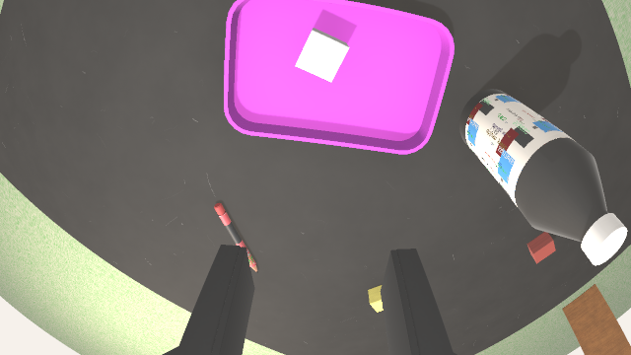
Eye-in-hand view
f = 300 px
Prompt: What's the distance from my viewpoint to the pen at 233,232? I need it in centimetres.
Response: It's about 33.5 centimetres away.

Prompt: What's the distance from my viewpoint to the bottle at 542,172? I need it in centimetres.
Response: It's about 15.0 centimetres away.

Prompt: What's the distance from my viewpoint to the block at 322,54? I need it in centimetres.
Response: It's about 20.7 centimetres away.

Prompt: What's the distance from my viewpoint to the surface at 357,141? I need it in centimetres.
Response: It's about 26.2 centimetres away.

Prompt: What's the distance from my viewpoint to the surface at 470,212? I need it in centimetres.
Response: It's about 32.6 centimetres away.

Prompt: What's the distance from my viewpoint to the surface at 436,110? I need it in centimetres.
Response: It's about 23.8 centimetres away.

